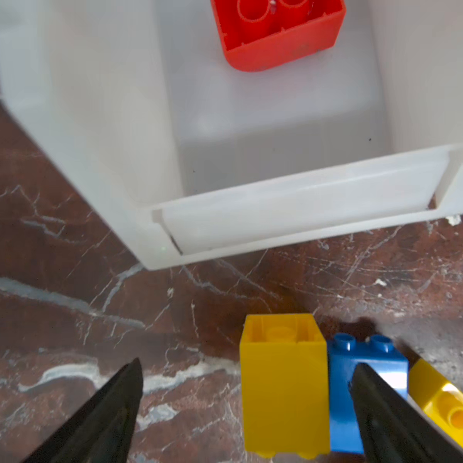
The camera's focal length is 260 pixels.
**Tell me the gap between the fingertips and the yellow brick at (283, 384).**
1.4 cm.

